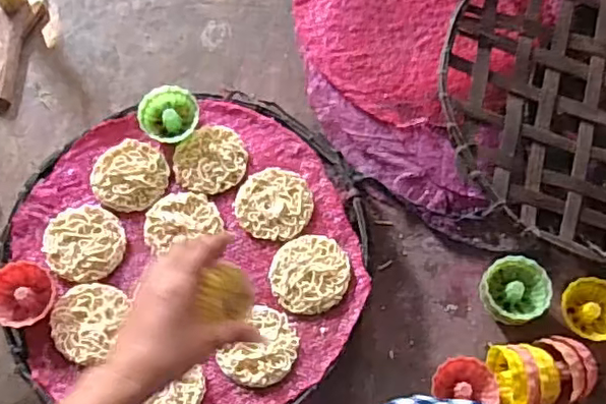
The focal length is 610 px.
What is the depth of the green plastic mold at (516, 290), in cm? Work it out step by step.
Opposite edges: (479, 290), (553, 290)
Real size ≈ 7.3 cm
Size in the image = 553 − 479 = 74 px
Depth = focal length × real size / size in the image = 610 × 7.3 / 74 = 60.2 cm
